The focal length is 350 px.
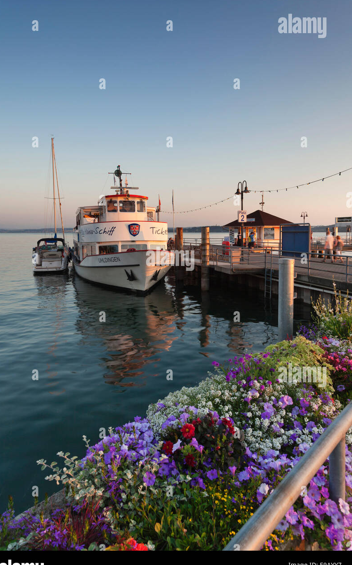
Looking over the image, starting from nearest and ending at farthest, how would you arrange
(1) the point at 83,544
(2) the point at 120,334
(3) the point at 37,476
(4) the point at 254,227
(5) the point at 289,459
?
(1) the point at 83,544, (5) the point at 289,459, (3) the point at 37,476, (2) the point at 120,334, (4) the point at 254,227

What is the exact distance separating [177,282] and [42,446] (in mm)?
20077

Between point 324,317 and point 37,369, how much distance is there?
7461 mm

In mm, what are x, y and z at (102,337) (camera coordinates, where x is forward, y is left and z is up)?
(12512, 2661, -2005)

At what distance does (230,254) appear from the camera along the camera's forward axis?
1820 cm

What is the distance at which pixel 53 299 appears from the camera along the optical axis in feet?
66.9

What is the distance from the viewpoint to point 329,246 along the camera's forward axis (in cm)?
2061

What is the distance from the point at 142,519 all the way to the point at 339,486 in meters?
1.55

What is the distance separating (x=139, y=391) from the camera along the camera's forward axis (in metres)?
7.85

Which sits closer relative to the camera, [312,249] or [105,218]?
[105,218]

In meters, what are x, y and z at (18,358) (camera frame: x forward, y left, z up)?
(10.33, 4.74, -2.28)

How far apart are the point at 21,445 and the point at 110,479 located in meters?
3.46

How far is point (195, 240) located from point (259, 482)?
35884 mm

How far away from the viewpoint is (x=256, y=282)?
19.8m

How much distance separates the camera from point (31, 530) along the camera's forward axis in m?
2.72

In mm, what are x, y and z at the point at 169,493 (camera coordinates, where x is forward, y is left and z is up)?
(2891, 55, -1754)

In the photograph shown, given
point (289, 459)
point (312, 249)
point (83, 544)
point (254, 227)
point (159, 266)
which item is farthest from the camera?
point (254, 227)

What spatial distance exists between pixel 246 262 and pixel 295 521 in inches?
741

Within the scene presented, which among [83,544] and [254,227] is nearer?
[83,544]

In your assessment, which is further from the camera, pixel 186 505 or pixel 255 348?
pixel 255 348

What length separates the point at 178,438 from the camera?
3.87m

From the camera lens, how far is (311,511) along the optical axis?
2574mm
